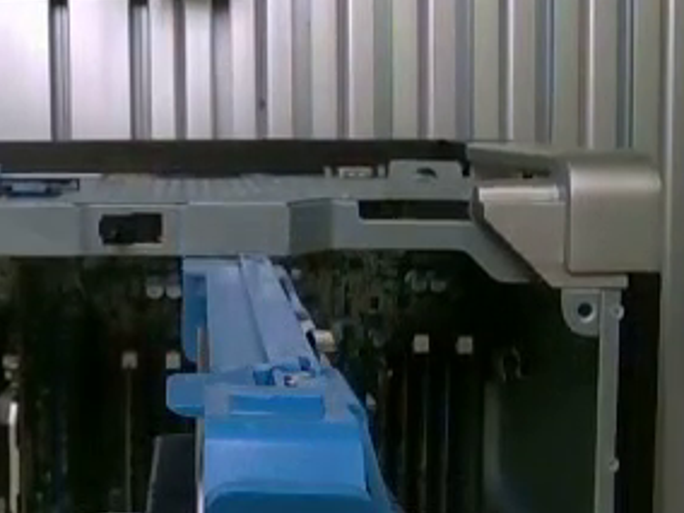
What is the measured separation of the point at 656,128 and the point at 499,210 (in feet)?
0.699

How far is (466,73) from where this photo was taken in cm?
47.7

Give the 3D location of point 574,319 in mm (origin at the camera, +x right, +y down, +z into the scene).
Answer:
(73, 19, 324)

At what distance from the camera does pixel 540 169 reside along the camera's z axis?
1.106 feet

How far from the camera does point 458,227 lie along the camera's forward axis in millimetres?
327

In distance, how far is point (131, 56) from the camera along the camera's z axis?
45.1 centimetres

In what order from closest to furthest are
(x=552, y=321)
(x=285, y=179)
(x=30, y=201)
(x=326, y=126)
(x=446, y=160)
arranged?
1. (x=30, y=201)
2. (x=552, y=321)
3. (x=285, y=179)
4. (x=446, y=160)
5. (x=326, y=126)

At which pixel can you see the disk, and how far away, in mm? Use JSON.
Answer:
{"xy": [270, 463], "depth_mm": 115}

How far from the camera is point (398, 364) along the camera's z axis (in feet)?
1.547

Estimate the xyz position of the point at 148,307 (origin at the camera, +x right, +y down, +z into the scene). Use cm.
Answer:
(-9.1, 2.4, 44.6)

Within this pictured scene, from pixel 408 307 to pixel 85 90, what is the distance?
0.614 feet

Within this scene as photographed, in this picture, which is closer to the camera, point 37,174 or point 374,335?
point 37,174

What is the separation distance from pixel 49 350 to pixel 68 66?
0.138 meters

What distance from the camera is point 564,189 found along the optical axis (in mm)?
319

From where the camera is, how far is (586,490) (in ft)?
1.123

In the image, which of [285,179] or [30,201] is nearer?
[30,201]

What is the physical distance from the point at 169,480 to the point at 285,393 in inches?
0.82

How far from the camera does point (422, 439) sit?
18.84 inches
